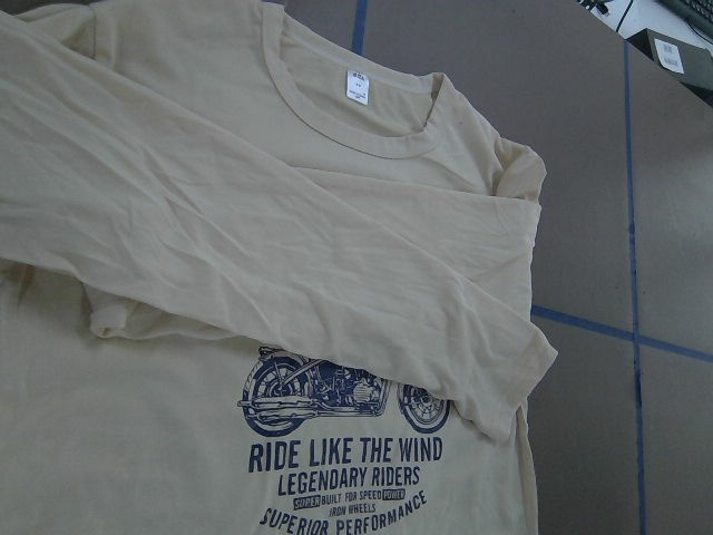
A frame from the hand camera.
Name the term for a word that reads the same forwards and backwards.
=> A palindrome
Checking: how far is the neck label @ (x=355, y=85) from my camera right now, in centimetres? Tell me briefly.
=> Seen from the camera, the neck label @ (x=355, y=85) lies at a depth of 41.7 centimetres.
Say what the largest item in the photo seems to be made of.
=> Soft knit fabric, probably cotton
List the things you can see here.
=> There is a cream printed shirt, a grey surface with blue lines, a dark box with a white label, part of what looks like a black keyboard, and a cable.
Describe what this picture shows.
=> A cream long-sleeved shirt with a dark blue motorcycle print lies with its sleeves folded across the front on a grey surface marked with blue lines.
